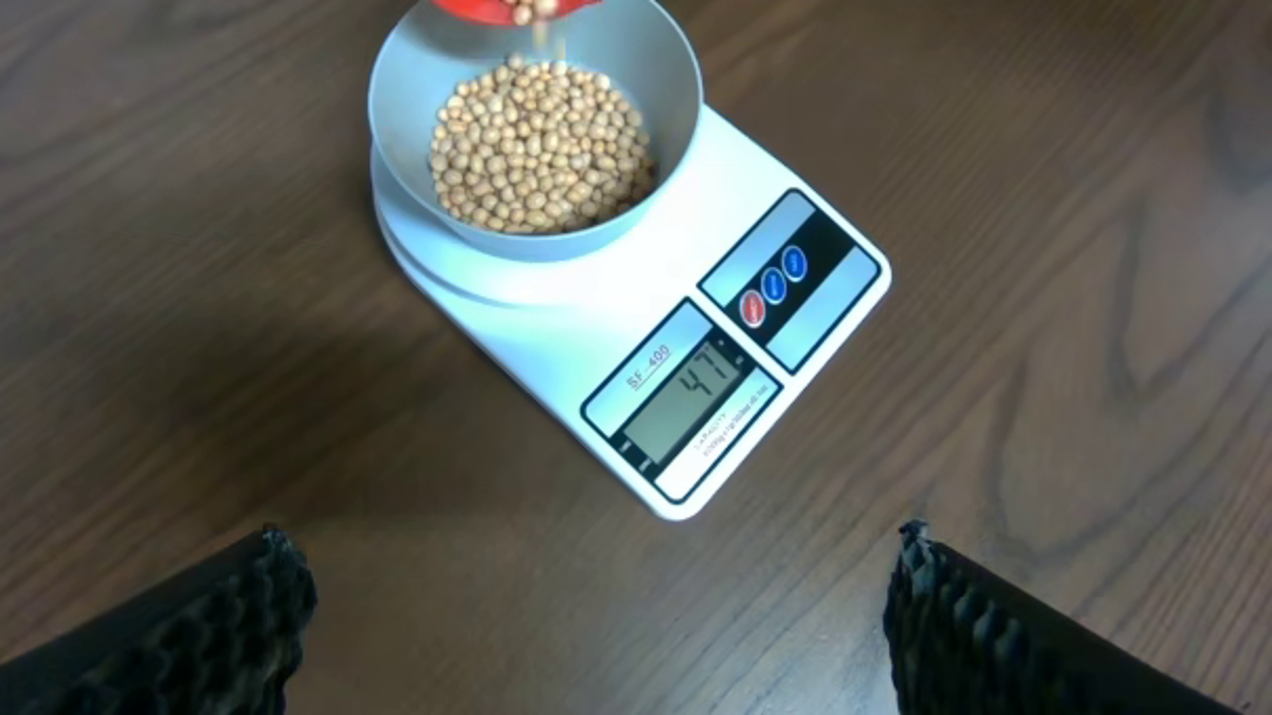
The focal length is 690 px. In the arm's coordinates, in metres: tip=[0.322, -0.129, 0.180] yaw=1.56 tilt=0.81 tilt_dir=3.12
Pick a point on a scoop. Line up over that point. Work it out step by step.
Scoop: pixel (484, 13)
Going straight down, the gripper lands at: (593, 588)
Offset right in the image ≈ -0.037 m
Offset up in the image ≈ 0.165 m
Image right, in the arm's axes = (cos(yaw), sin(yaw)) = (cos(1.56), sin(1.56)) = (0.011, 1.000)
Image up, in the arm's axes = (-sin(yaw), cos(yaw)) = (-1.000, 0.011)
Move = offset right × image right + offset up × image up = -0.037 × (0.011, 1.000) + 0.165 × (-1.000, 0.011) = (-0.165, -0.035) m
Target = tip + move = (0.322, -0.129) + (-0.165, -0.035) = (0.157, -0.164) m
Distance to move = √((-0.165)² + (-0.035)²) = 0.169 m
Lined up to begin with (within 0.02 m)? 0.169 ≥ 0.02, so no
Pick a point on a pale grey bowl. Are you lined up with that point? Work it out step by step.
Pale grey bowl: pixel (625, 38)
Going straight down, the gripper lands at: (593, 588)
Offset right in the image ≈ 0.010 m
Offset up in the image ≈ 0.210 m
Image right, in the arm's axes = (cos(yaw), sin(yaw)) = (cos(1.56), sin(1.56)) = (0.011, 1.000)
Image up, in the arm's axes = (-sin(yaw), cos(yaw)) = (-1.000, 0.011)
Move = offset right × image right + offset up × image up = 0.010 × (0.011, 1.000) + 0.210 × (-1.000, 0.011) = (-0.210, 0.012) m
Target = tip + move = (0.322, -0.129) + (-0.210, 0.012) = (0.112, -0.117) m
Distance to move = √((-0.210)² + 0.012²) = 0.210 m
Lined up (within 0.02 m)? 0.210 ≥ 0.02, so no
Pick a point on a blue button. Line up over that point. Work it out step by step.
Blue button: pixel (793, 255)
Going straight down, the gripper lands at: (593, 588)
Offset right in the image ≈ 0.086 m
Offset up in the image ≈ 0.138 m
Image right, in the arm's axes = (cos(yaw), sin(yaw)) = (cos(1.56), sin(1.56)) = (0.011, 1.000)
Image up, in the arm's axes = (-sin(yaw), cos(yaw)) = (-1.000, 0.011)
Move = offset right × image right + offset up × image up = 0.086 × (0.011, 1.000) + 0.138 × (-1.000, 0.011) = (-0.137, 0.088) m
Target = tip + move = (0.322, -0.129) + (-0.137, 0.088) = (0.185, -0.041) m
Distance to move = √((-0.137)² + 0.088²) = 0.163 m
Lined up to begin with (within 0.02 m)? 0.163 ≥ 0.02, so no
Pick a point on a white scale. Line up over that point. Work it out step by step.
White scale: pixel (667, 335)
Going straight down, the gripper lands at: (593, 588)
Offset right in the image ≈ 0.029 m
Offset up in the image ≈ 0.098 m
Image right, in the arm's axes = (cos(yaw), sin(yaw)) = (cos(1.56), sin(1.56)) = (0.011, 1.000)
Image up, in the arm's axes = (-sin(yaw), cos(yaw)) = (-1.000, 0.011)
Move = offset right × image right + offset up × image up = 0.029 × (0.011, 1.000) + 0.098 × (-1.000, 0.011) = (-0.098, 0.030) m
Target = tip + move = (0.322, -0.129) + (-0.098, 0.030) = (0.224, -0.099) m
Distance to move = √((-0.098)² + 0.030²) = 0.102 m
Lined up to begin with (within 0.02 m)? 0.102 ≥ 0.02, so no
